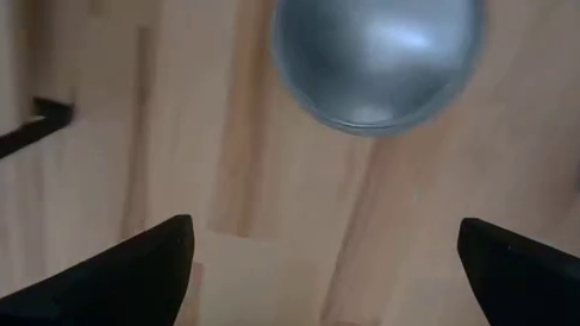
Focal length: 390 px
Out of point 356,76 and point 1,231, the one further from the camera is point 1,231.
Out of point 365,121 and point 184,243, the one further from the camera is point 365,121.
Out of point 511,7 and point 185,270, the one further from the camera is point 511,7.
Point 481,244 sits 9.6cm from the camera.
